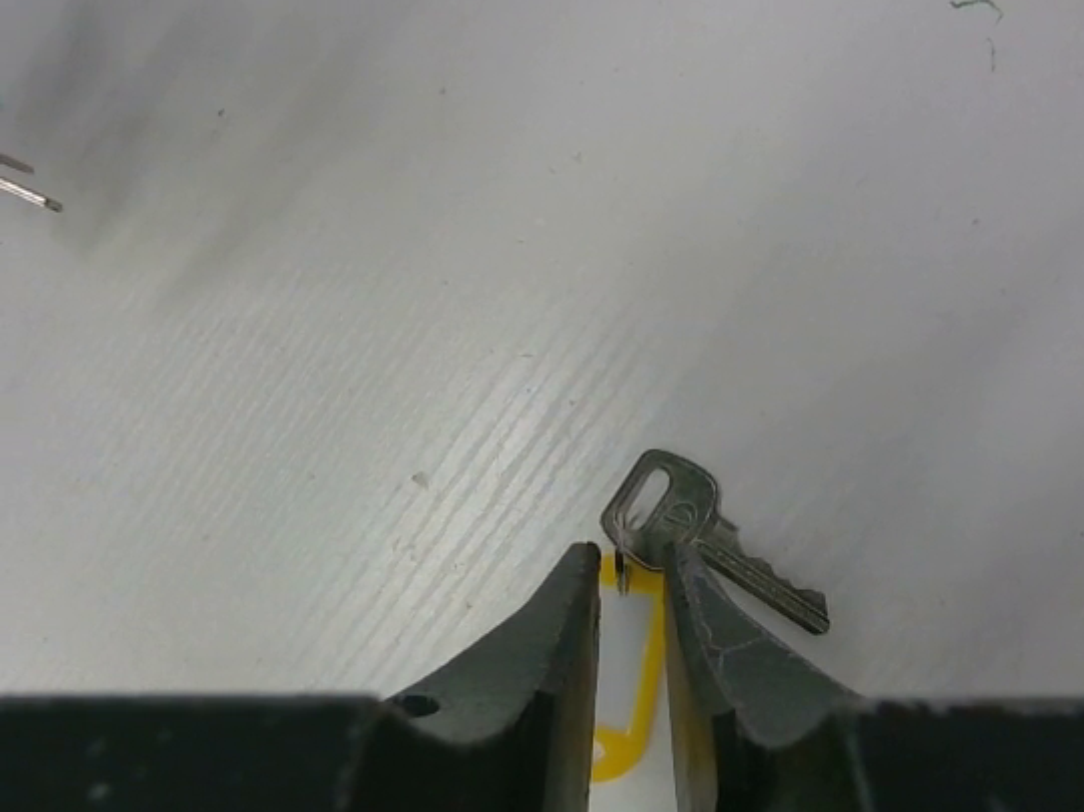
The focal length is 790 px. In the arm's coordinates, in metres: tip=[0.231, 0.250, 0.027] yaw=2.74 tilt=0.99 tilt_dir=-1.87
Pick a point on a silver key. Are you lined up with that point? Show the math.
Silver key: pixel (688, 516)
Going straight down, the gripper lands at: (645, 554)
Gap right in the image ≈ 0.009 m
Gap up in the image ≈ 0.008 m
Image right, in the arm's axes = (cos(yaw), sin(yaw)) = (cos(2.74), sin(2.74)) = (-0.920, 0.391)
Image up, in the arm's axes = (-sin(yaw), cos(yaw)) = (-0.391, -0.920)
Move = gap right × image right + gap up × image up = 0.009 × (-0.920, 0.391) + 0.008 × (-0.391, -0.920) = (-0.011, -0.004) m
New position = tip + move = (0.231, 0.250) + (-0.011, -0.004) = (0.220, 0.246) m
Distance to move = √((-0.011)² + (-0.004)²) = 0.012 m
Lined up (within 0.02 m)? 0.012 < 0.02, so yes
